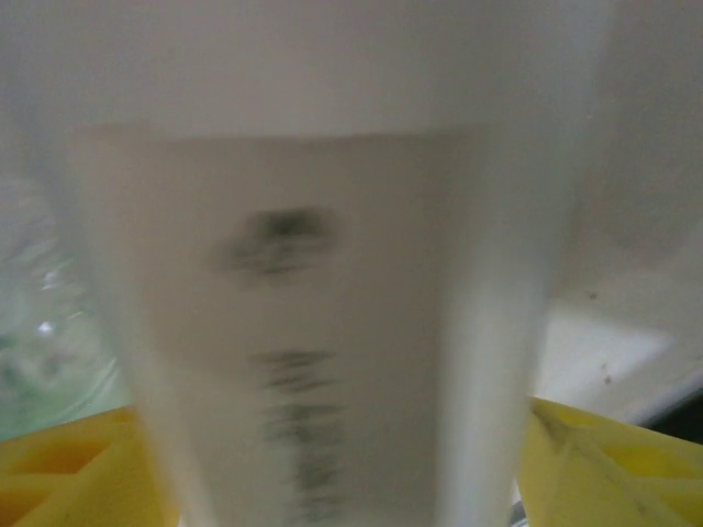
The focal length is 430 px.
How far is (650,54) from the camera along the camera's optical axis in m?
0.072

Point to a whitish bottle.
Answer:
(330, 329)

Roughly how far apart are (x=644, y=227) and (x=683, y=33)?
34 mm

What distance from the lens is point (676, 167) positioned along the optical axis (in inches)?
3.12

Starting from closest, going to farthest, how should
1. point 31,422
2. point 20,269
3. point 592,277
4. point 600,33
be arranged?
1. point 600,33
2. point 592,277
3. point 20,269
4. point 31,422

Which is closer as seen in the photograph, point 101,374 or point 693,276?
point 693,276

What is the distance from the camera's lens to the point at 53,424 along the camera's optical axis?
14.8 centimetres

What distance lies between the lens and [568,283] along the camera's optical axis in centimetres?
9.4

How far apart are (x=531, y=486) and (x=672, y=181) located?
0.065 meters

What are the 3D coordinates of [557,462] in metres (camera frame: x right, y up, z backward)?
(0.036, -0.035, -0.075)

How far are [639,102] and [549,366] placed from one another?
0.201 ft

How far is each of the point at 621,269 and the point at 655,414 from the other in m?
0.044

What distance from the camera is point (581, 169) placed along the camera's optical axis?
0.082 meters

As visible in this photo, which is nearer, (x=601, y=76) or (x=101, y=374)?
(x=601, y=76)

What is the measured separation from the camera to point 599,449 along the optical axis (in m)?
0.068

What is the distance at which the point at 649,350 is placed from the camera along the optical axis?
9.9 centimetres

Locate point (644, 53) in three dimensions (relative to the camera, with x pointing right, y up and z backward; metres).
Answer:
(0.050, 0.035, -0.072)

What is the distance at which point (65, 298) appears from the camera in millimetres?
120
